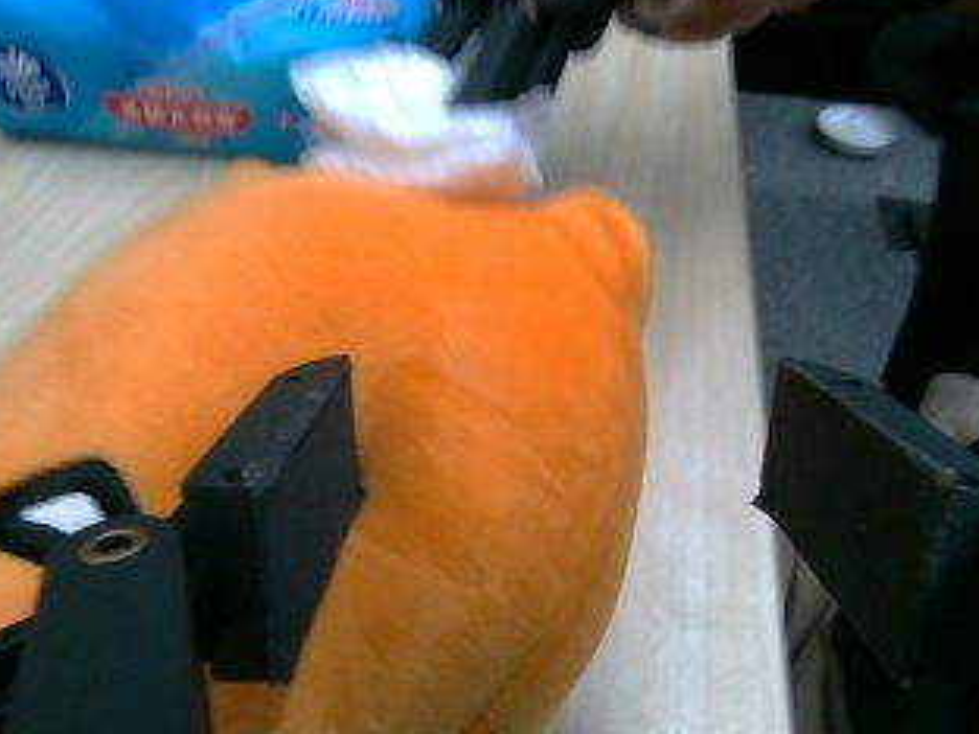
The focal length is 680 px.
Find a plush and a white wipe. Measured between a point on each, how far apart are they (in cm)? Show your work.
Plush: at (475, 299), depth ≈ 11.9 cm
White wipe: at (415, 142), depth ≈ 12.8 cm
Offset in the image plane ≈ 3.2 cm
Depth offset = 12.8 − 11.9 = 0.9 cm
Straight-line distance = √(offset in the image plane² + depth offset²) = √(3.2² + 0.9²) = 3.3 cm
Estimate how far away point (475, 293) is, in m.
0.119
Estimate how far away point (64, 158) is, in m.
0.292
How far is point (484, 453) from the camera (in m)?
0.108
